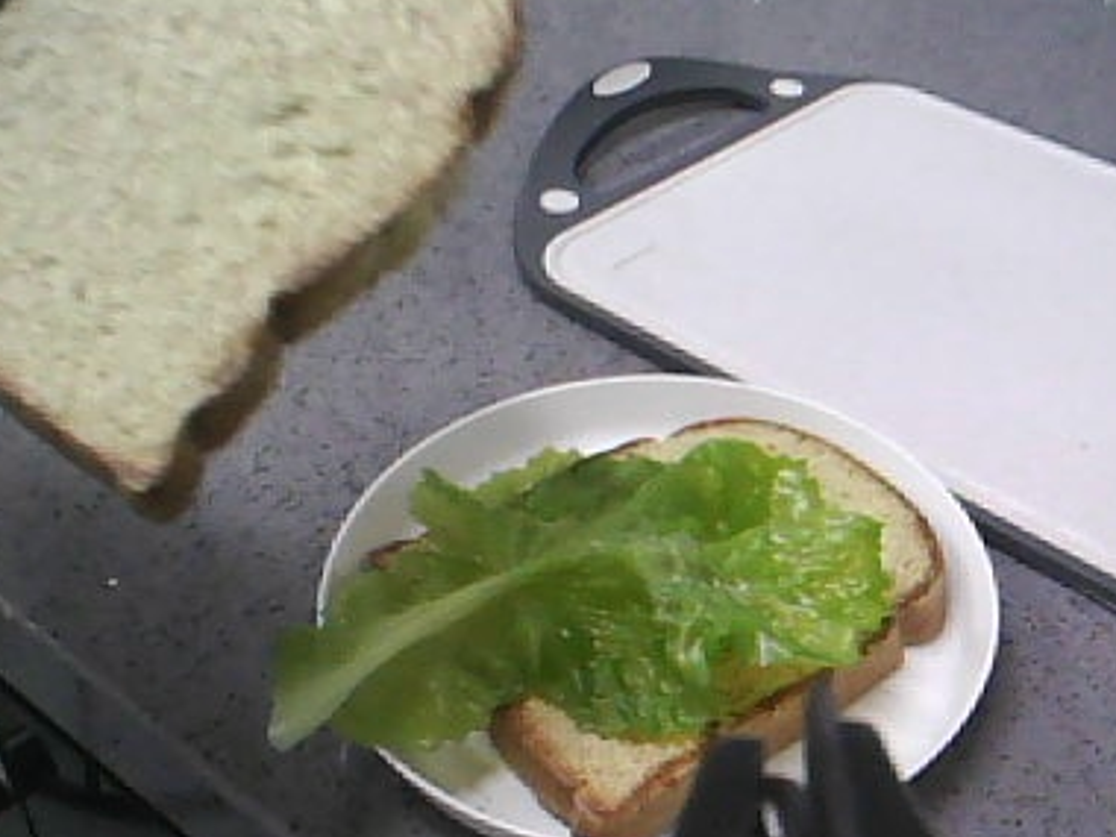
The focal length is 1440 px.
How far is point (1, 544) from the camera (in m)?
0.42
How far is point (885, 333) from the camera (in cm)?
52.8
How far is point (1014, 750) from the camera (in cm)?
38.5
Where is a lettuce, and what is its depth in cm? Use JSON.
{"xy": [632, 591], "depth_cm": 36.2}
